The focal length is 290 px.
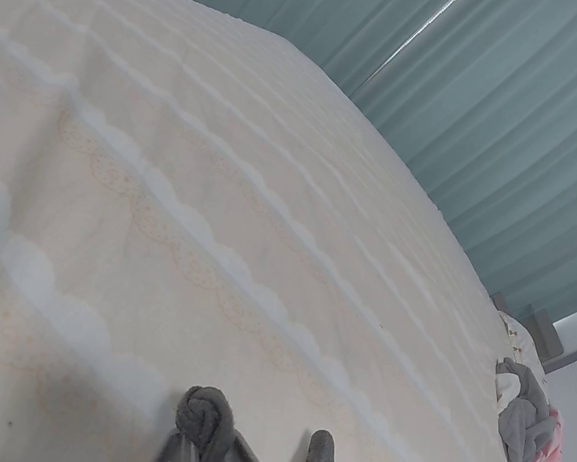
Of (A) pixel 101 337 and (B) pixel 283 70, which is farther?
(B) pixel 283 70

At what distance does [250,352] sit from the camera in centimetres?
12.5

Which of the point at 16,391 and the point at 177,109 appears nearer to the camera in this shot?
the point at 16,391

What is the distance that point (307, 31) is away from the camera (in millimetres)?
1355

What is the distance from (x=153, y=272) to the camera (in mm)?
111

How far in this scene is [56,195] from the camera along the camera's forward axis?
0.313ft

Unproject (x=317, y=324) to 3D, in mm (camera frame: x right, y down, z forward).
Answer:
(19, 55, 174)

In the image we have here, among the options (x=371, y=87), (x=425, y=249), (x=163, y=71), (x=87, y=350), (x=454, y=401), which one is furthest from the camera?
(x=371, y=87)

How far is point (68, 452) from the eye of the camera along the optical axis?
52mm

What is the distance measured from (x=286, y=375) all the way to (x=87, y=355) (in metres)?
0.09

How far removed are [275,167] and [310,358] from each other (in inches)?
6.31

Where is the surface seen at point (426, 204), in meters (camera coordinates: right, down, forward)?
(0.444, -0.092, 0.950)

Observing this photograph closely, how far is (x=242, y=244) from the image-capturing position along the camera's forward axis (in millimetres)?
164

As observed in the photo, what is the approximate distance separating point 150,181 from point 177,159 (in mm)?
31

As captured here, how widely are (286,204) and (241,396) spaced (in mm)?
149

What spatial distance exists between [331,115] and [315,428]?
1.946 feet

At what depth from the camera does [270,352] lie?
134mm

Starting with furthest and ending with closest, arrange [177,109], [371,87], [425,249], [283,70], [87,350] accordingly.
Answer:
[371,87], [283,70], [425,249], [177,109], [87,350]

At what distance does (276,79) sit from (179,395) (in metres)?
0.51

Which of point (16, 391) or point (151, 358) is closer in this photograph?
point (16, 391)

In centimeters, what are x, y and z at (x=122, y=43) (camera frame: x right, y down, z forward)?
(-13.2, -17.3, 21.3)

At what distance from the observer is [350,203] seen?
34.3cm

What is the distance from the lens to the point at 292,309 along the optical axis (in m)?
0.16
